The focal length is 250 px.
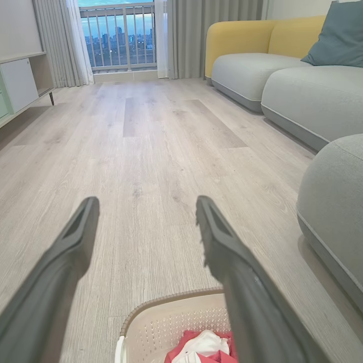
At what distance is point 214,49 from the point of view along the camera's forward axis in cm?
276.6

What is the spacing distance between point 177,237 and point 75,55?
332.5 cm

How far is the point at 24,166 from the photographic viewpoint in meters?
1.248

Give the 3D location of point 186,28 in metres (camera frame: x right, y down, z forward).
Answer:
(0.065, -2.084, 3.312)

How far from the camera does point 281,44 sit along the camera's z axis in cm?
246.6

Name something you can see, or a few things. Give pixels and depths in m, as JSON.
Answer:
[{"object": "basket", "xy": [157, 318], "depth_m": 0.472}, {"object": "blue pillow", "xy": [345, 33], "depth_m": 1.596}]

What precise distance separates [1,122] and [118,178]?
894mm

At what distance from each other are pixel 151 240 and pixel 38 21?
350.2 cm

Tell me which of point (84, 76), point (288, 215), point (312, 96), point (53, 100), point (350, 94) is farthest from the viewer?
point (84, 76)

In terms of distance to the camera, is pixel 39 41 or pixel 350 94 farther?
pixel 39 41

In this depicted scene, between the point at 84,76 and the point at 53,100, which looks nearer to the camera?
the point at 53,100

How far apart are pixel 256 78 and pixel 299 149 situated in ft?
2.348

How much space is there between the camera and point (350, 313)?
61.3cm

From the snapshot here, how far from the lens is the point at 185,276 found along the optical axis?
2.275 feet

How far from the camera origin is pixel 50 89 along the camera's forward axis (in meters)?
2.262

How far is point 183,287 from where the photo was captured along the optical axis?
0.661 meters

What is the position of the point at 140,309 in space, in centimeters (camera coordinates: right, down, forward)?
(-7.5, 23.0, 44.1)

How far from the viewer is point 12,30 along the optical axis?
2.235m
